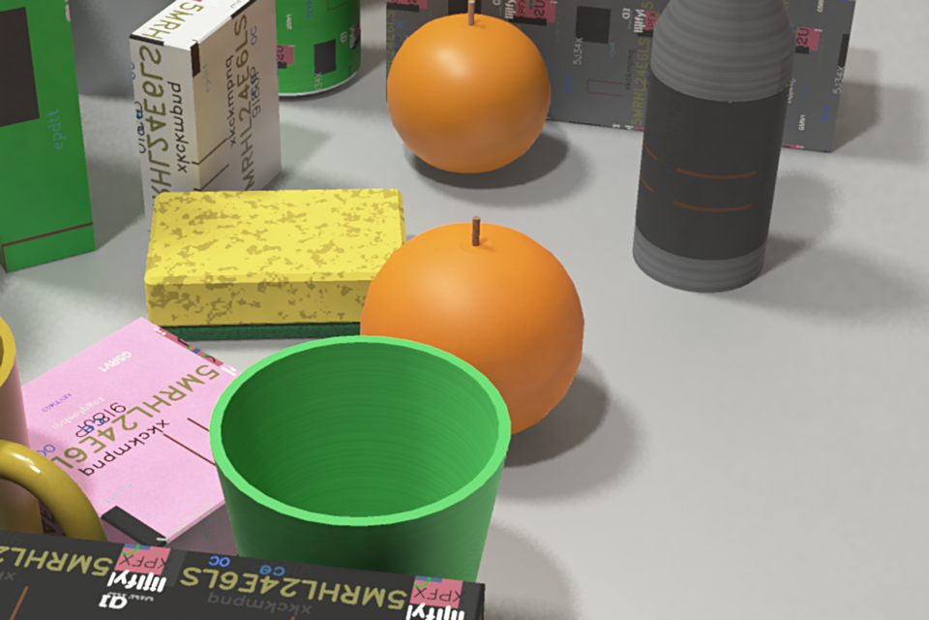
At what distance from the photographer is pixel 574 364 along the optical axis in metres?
0.569

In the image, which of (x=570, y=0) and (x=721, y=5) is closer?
(x=721, y=5)

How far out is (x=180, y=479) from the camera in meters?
0.521

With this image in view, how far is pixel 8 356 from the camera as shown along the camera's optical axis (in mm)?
468

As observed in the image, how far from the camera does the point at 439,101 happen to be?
694 millimetres

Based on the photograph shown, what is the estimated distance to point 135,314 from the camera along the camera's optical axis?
2.113 feet

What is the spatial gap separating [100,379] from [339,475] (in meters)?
0.098

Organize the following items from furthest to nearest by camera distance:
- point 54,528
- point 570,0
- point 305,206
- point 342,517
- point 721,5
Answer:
point 570,0
point 305,206
point 721,5
point 54,528
point 342,517

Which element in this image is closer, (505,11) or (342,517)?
(342,517)

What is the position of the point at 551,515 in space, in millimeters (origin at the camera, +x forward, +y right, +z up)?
(559, 28, -66)

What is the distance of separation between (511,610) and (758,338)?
170 millimetres

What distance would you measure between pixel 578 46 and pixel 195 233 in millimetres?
202

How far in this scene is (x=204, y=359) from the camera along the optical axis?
22.42 inches

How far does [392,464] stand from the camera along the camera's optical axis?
508mm

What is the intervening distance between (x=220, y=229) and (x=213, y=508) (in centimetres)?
15.8

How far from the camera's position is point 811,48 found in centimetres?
72.9

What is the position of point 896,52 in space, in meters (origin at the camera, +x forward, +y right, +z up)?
(0.836, 0.206, 0.123)

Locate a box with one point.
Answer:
(207, 98)
